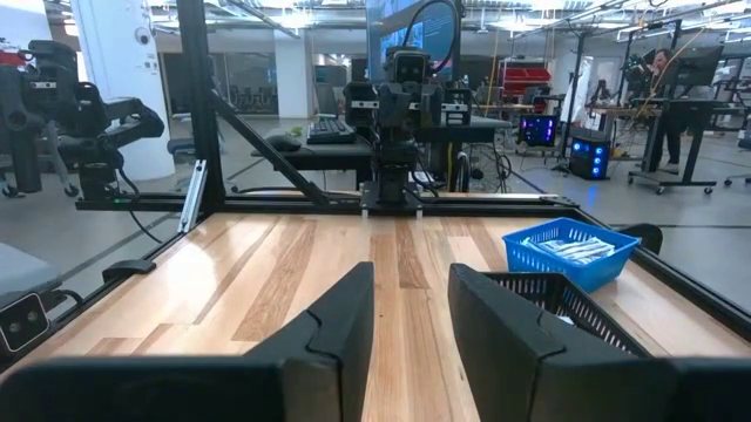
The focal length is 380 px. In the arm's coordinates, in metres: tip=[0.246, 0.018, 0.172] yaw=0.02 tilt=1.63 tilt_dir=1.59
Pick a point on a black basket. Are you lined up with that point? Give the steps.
Black basket: pixel (546, 288)
Where the gripper would land, going straight down: below the picture
Offset right in the picture ≈ 0.180 m
Offset up in the picture ≈ 0.273 m
Picture right, in the arm's axes = (cos(yaw), sin(yaw)) = (cos(0.02), sin(0.02)) = (1.000, 0.020)
Picture up, in the arm's axes = (-sin(yaw), cos(yaw)) = (-0.020, 1.000)
Move = offset right × picture right + offset up × picture up = 0.180 × (1.000, 0.020) + 0.273 × (-0.020, 1.000) = (0.175, 0.277) m
New position = tip + move = (0.246, 0.018) + (0.175, 0.277) = (0.421, 0.295) m
Length of the move = √(0.175² + 0.277²) = 0.328 m
Lined up (within 0.02 m)? 0.328 ≥ 0.02, so no
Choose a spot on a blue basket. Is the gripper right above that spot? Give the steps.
Blue basket: pixel (593, 274)
Where the gripper would land, going straight down: below the picture
Offset right in the picture ≈ 0.248 m
Offset up in the picture ≈ 0.305 m
Picture right, in the arm's axes = (cos(yaw), sin(yaw)) = (cos(0.02), sin(0.02)) = (1.000, 0.020)
Picture up, in the arm's axes = (-sin(yaw), cos(yaw)) = (-0.020, 1.000)
Move = offset right × picture right + offset up × picture up = 0.248 × (1.000, 0.020) + 0.305 × (-0.020, 1.000) = (0.242, 0.310) m
New position = tip + move = (0.246, 0.018) + (0.242, 0.310) = (0.488, 0.328) m
Length of the move = √(0.242² + 0.310²) = 0.393 m
Lined up (within 0.02 m)? 0.393 ≥ 0.02, so no
